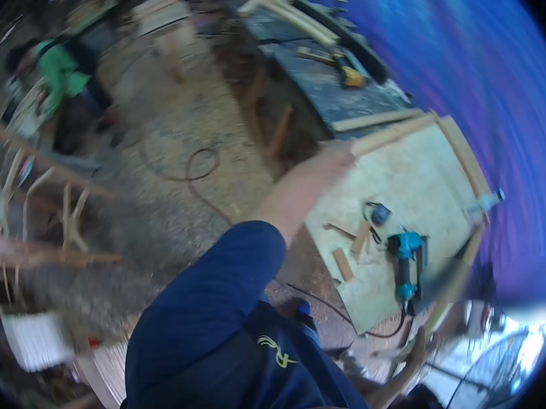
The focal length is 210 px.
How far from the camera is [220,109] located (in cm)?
156.2

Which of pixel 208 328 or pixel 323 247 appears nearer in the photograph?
pixel 208 328

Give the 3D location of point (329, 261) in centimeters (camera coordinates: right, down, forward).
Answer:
(15.3, 15.2, 53.5)

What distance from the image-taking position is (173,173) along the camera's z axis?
1.432 m

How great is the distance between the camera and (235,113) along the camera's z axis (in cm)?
158.8

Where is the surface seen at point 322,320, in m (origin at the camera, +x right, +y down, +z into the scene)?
(0.345, 0.787, 1.241)

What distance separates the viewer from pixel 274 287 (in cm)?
129.4

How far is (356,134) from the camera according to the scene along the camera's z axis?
631 mm

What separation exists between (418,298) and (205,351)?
65.6cm

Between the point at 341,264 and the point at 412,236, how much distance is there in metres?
0.233

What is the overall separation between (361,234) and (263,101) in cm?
126.0

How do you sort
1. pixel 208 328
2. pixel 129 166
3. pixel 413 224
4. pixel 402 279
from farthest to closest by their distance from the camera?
1. pixel 129 166
2. pixel 413 224
3. pixel 402 279
4. pixel 208 328

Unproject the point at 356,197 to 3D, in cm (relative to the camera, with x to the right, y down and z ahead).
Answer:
(24.7, -1.9, 58.8)

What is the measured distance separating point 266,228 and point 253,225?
0.057ft

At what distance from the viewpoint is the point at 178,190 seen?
4.653 ft

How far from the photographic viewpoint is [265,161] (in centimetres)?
144.4

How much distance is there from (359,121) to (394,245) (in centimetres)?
42.8

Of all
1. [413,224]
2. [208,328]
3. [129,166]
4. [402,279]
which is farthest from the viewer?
[129,166]

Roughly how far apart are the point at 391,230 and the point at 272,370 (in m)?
0.532

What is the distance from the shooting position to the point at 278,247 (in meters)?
0.272

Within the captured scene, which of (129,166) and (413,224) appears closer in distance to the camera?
(413,224)

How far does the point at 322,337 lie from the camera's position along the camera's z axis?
1227 mm
